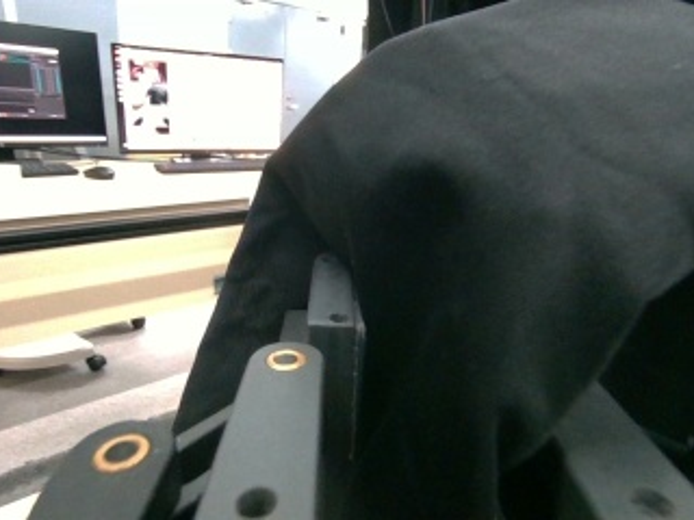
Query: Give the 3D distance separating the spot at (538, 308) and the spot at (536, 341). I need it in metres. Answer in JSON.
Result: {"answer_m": 0.004}
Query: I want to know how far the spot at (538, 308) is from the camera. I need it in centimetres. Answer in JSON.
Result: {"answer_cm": 6.2}
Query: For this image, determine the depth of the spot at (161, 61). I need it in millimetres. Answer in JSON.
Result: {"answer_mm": 1610}
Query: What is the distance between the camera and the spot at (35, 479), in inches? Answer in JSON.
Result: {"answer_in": 48.3}
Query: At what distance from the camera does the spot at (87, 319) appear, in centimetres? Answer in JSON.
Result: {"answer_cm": 134.8}
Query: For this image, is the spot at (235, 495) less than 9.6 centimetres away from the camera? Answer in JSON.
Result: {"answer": true}
